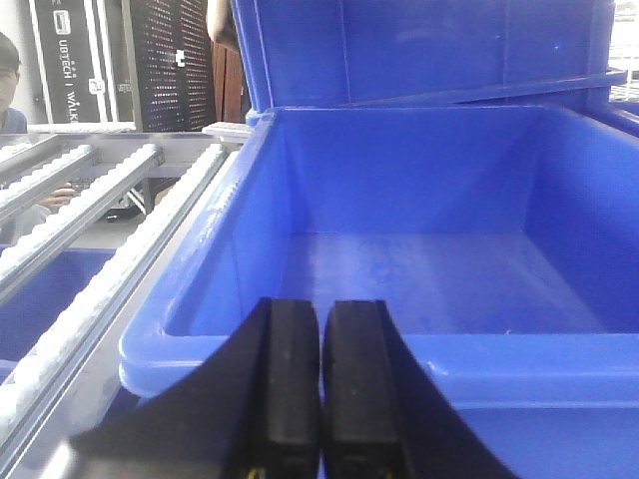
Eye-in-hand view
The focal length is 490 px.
Prompt: How far into the scene is the spot at [221, 313], counting from the camera? Reply in plain English.
Response: Maybe 280 mm.

Prompt: Tell me the distance from the viewpoint to the spot at [326, 306]. Reply in plain English.
Response: 501 mm or so.

Prompt: depth check: the spot at [81, 207] vs the spot at [361, 144], which is farther
Reply in plain English.
Response: The spot at [81, 207] is farther.

Prompt: If I'm looking through this camera, how far away is the spot at [463, 412]? Reply in plain English.
Response: 188 mm, roughly.

